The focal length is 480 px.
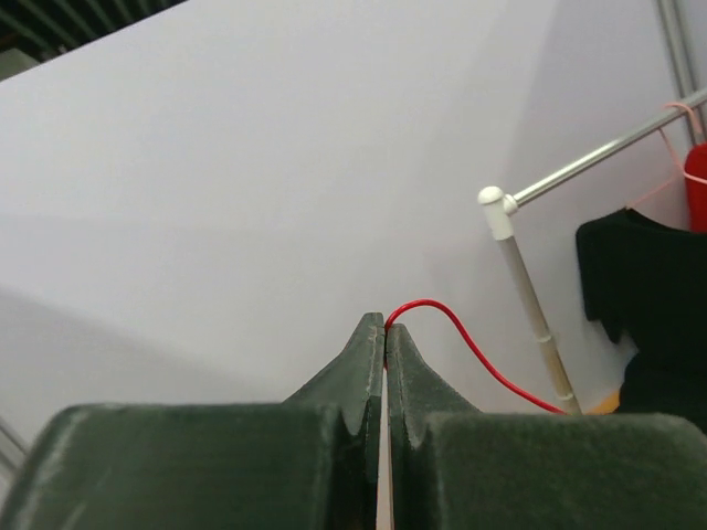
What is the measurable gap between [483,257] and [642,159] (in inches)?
14.27

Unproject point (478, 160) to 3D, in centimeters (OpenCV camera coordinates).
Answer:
(20.3, -16.8, 75.9)

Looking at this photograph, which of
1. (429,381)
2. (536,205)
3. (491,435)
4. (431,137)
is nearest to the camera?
(491,435)

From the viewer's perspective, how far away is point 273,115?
66.6 cm

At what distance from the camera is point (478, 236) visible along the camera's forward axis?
784 millimetres

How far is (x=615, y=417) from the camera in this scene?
0.033m

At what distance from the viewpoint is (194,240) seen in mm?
671

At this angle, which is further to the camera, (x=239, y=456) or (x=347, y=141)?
(x=347, y=141)

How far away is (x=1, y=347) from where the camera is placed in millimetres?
638

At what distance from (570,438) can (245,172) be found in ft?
2.211

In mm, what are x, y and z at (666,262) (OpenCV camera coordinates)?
(478, -4, 689)

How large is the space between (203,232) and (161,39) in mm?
248

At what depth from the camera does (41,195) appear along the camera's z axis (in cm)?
61.5

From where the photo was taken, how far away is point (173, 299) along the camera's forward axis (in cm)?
67.9

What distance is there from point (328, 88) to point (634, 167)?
0.573 meters

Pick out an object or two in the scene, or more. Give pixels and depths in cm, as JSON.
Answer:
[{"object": "wall", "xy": [188, 166], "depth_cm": 65.2}]

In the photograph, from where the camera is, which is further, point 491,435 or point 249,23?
point 249,23

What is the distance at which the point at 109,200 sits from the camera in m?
0.636
